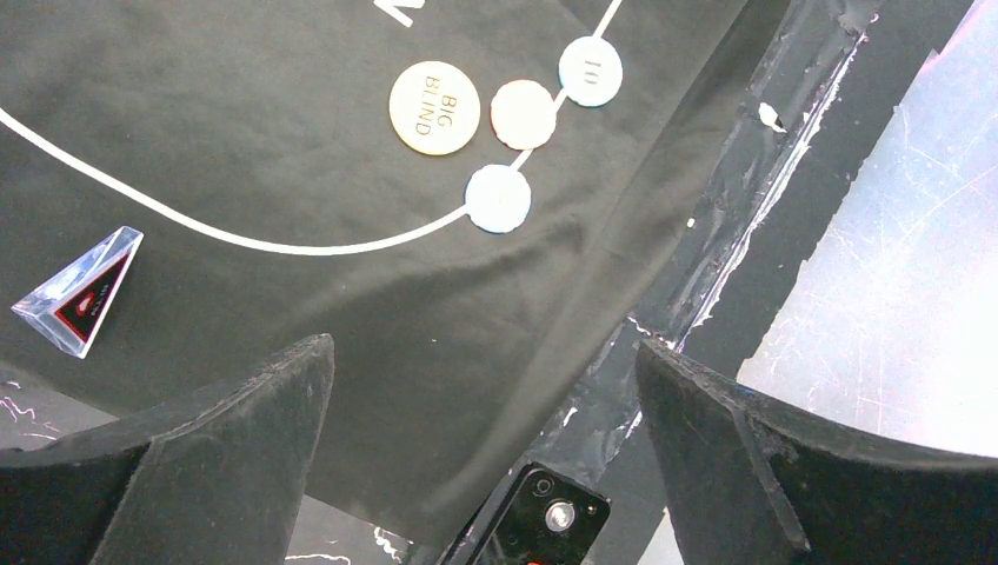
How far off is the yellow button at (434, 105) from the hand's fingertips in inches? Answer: 7.1 inches
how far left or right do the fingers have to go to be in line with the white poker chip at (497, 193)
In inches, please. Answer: Right 0.3 inches
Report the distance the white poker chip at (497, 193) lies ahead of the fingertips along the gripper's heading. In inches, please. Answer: 6.0 inches
